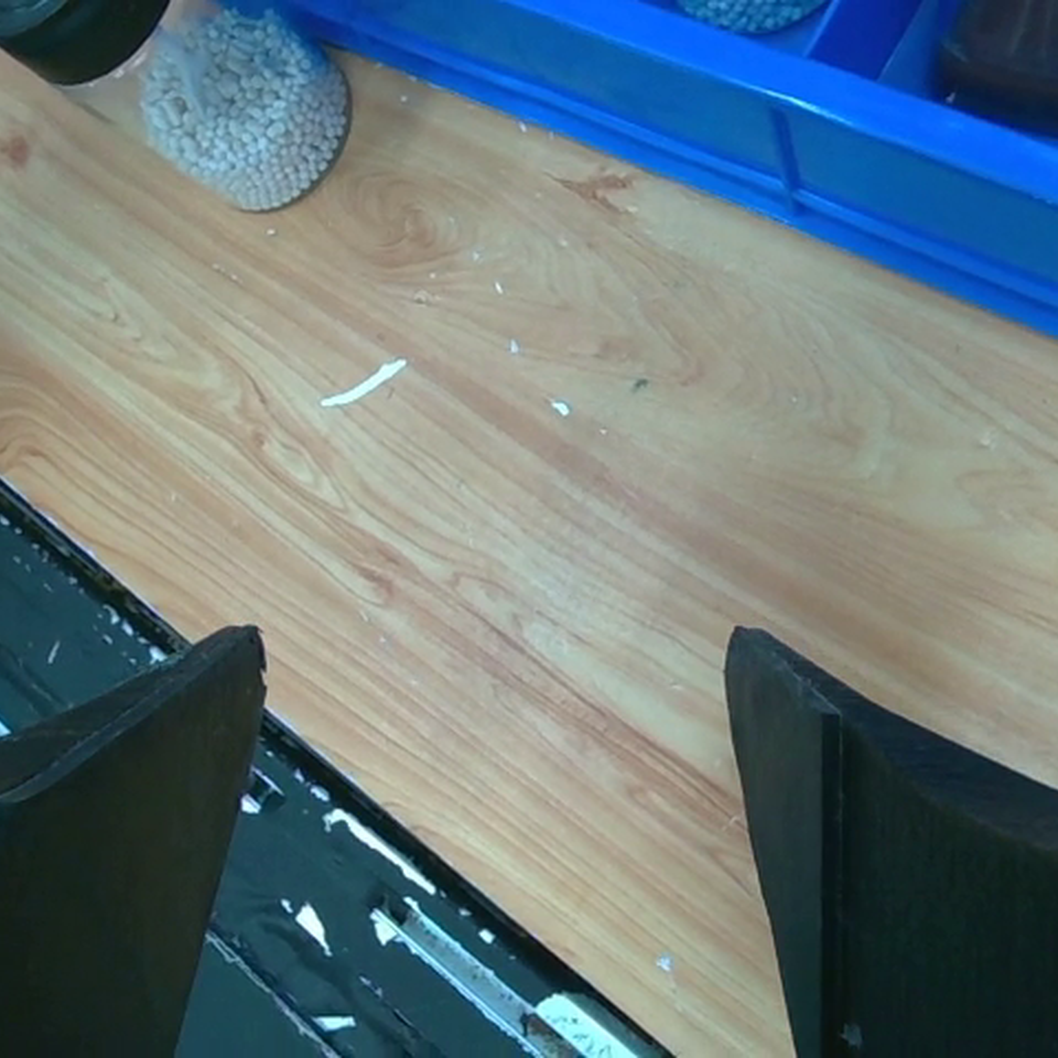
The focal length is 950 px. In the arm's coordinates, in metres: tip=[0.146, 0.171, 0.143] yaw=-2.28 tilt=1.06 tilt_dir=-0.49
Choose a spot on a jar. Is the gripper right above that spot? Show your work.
Jar: at (203, 76)
Where the gripper would land: (672, 658)
Offset right in the image ≈ -0.125 m
Offset up in the image ≈ 0.173 m
Image right, in the arm's axes = (cos(yaw), sin(yaw)) = (cos(-2.28), sin(-2.28)) = (-0.651, -0.759)
Image up, in the arm's axes = (-sin(yaw), cos(yaw)) = (0.759, -0.651)
Move = offset right · image right + offset up · image up = -0.125 · (-0.651, -0.759) + 0.173 · (0.759, -0.651) = (0.213, -0.018) m
Target = tip + move = (0.146, 0.171) + (0.213, -0.018) = (0.359, 0.153) m
Length of the move = √(0.213² + (-0.018)²) = 0.214 m
Lined up (within 0.02 m)? 0.214 ≥ 0.02, so no
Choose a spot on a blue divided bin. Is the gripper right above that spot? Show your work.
Blue divided bin: at (937, 199)
Where the gripper would land: (672, 658)
Offset right in the image ≈ 0.074 m
Offset up in the image ≈ 0.101 m
Image right, in the arm's axes = (cos(yaw), sin(yaw)) = (cos(-2.28), sin(-2.28)) = (-0.651, -0.759)
Image up, in the arm's axes = (-sin(yaw), cos(yaw)) = (0.759, -0.651)
Move = offset right · image right + offset up · image up = 0.074 · (-0.651, -0.759) + 0.101 · (0.759, -0.651) = (0.028, -0.122) m
Target = tip + move = (0.146, 0.171) + (0.028, -0.122) = (0.174, 0.049) m
Length of the move = √(0.028² + (-0.122)²) = 0.125 m
Lined up (within 0.02 m)? 0.125 ≥ 0.02, so no
